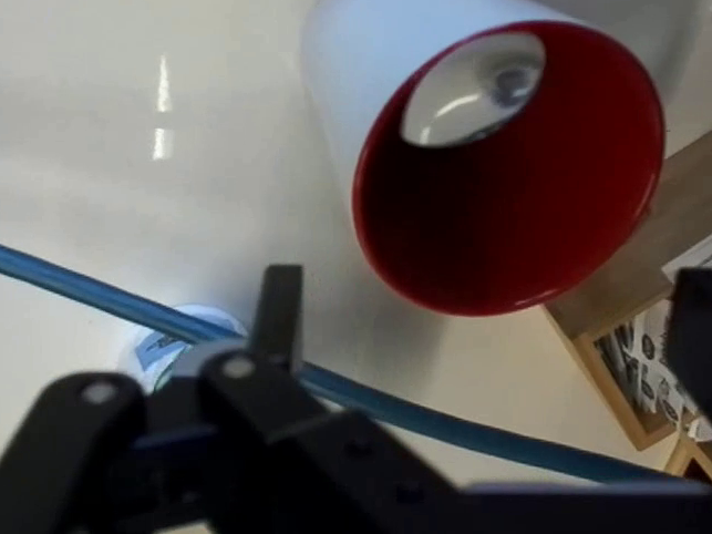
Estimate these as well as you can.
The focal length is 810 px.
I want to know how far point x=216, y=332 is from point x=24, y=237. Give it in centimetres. 10.7 centimetres
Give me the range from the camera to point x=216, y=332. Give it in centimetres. 25.7 centimetres
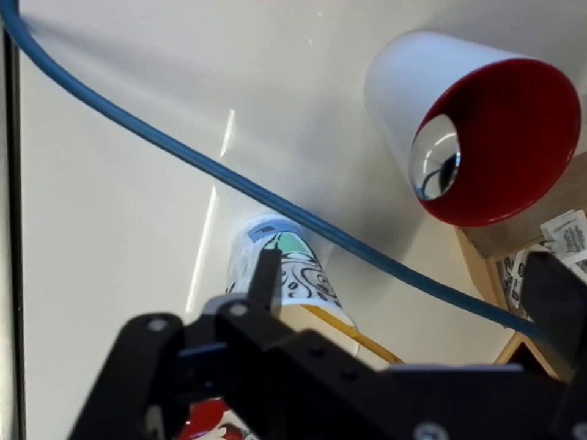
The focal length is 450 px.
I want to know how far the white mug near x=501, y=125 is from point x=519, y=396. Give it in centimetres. 21.9 centimetres
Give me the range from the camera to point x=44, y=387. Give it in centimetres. 41.9 centimetres
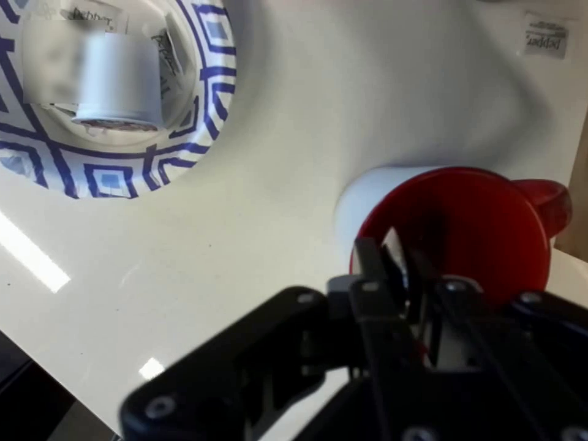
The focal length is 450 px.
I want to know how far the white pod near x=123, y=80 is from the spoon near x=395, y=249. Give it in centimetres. 17.2 centimetres
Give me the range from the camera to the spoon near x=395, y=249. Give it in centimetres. 15.7 centimetres
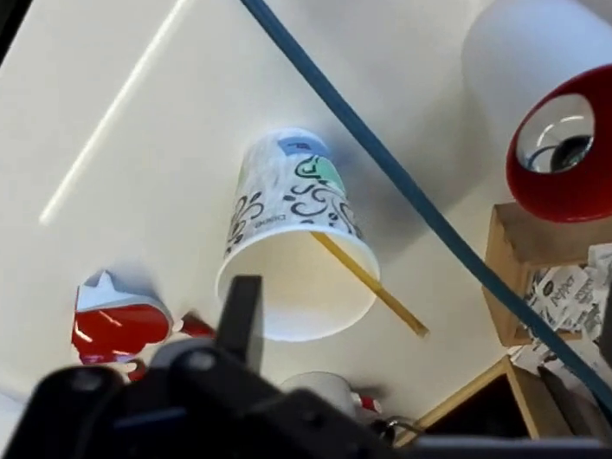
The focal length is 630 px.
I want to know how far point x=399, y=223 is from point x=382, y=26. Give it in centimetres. 15.4 centimetres
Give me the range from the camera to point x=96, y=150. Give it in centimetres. 40.8 centimetres
